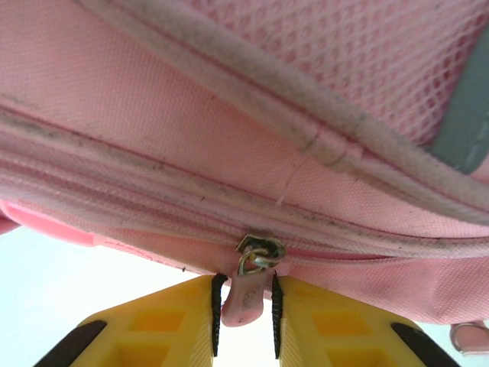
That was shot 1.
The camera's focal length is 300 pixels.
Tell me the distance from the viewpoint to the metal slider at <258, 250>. 7.4 centimetres
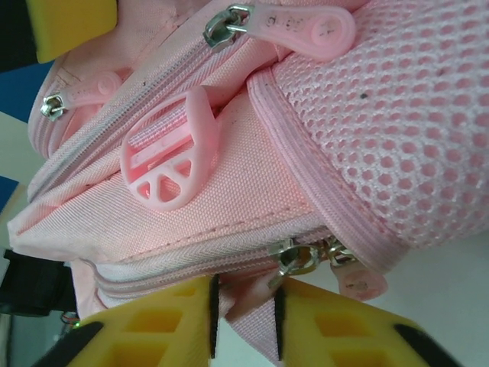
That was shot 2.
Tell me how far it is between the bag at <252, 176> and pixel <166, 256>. 3.8 centimetres
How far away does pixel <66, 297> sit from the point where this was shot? 42.7 centimetres
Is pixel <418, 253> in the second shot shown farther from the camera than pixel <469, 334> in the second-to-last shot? Yep
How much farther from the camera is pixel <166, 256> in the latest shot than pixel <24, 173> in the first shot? 2.9 centimetres
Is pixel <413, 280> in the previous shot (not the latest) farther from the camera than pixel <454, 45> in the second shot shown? Yep
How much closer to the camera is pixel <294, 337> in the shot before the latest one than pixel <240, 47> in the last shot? 2.3 centimetres
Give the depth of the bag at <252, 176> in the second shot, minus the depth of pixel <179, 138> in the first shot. 2.0 centimetres
